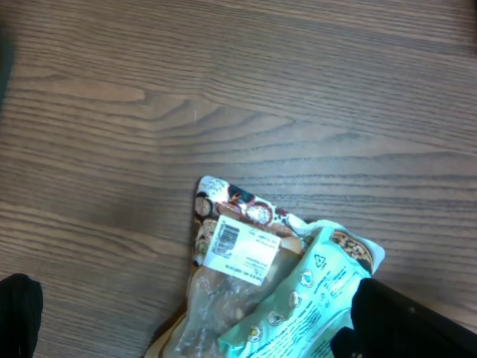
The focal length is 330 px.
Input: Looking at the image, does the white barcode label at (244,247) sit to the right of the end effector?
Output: Yes
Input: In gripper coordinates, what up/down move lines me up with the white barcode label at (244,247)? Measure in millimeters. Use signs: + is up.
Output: -79
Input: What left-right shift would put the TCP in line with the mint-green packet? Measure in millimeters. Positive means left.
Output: -70
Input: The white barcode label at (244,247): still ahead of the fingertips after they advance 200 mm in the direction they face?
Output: No
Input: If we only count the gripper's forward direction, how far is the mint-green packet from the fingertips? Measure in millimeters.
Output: 83
